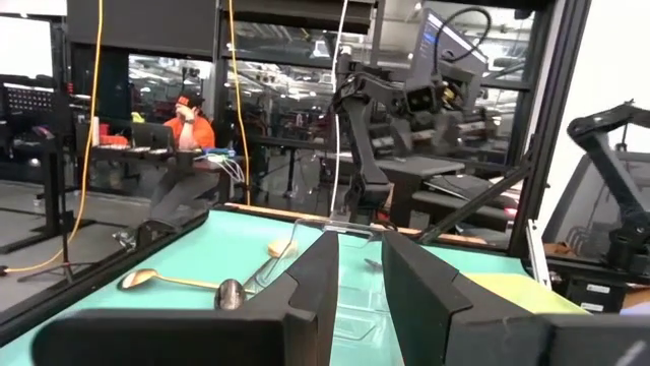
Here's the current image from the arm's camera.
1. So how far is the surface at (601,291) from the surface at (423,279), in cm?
Around 89.1 cm.
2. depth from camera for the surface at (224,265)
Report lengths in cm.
About 56.9 cm.
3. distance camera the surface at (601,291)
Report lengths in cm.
It's roughly 71.4 cm from the lens.
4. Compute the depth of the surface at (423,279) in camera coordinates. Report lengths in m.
I'd estimate 0.071 m.
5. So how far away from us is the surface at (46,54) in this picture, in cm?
About 290.8 cm from the camera.
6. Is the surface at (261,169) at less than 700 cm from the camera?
yep
